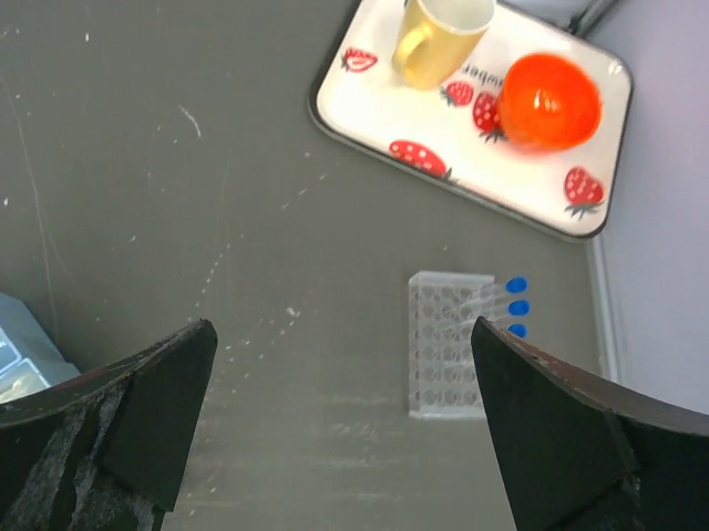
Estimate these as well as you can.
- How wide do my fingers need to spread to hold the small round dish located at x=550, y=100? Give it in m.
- 0.113 metres
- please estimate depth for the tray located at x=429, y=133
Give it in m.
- 0.479 metres
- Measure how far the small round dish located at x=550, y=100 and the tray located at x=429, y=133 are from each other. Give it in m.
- 0.141 metres
